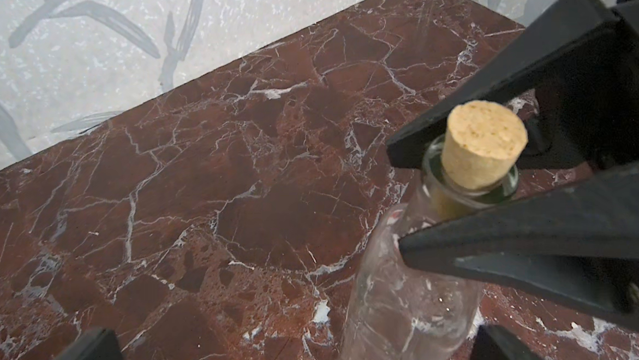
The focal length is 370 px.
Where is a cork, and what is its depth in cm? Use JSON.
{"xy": [485, 140], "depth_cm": 10.9}
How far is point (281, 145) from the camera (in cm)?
48.0
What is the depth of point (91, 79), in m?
0.498
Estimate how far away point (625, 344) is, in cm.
32.2
